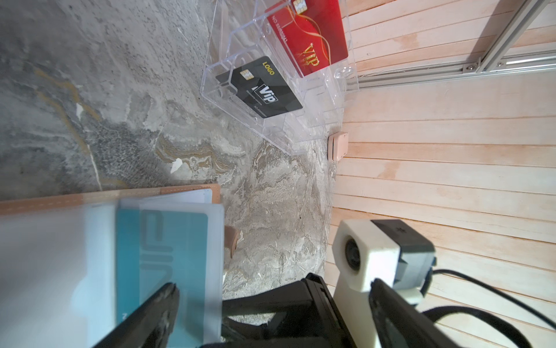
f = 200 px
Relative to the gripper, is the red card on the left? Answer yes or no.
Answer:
no
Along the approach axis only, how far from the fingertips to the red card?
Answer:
15.0 centimetres
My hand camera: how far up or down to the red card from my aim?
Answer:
11.6 centimetres up
